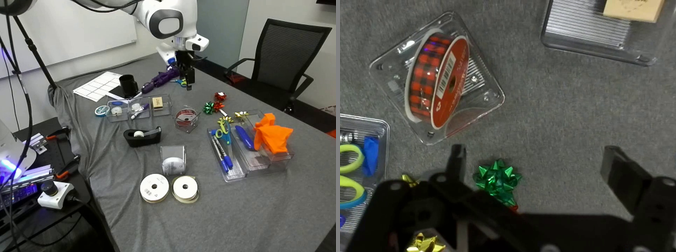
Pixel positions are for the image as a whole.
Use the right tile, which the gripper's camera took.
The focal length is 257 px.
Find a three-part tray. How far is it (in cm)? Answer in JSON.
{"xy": [580, 26], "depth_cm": 30.5}
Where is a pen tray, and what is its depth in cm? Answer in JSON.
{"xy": [384, 150], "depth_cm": 34.8}
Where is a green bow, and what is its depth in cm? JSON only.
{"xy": [497, 176], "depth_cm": 35.1}
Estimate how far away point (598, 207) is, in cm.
40.8
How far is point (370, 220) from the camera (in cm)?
8.8
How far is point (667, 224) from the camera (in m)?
0.08
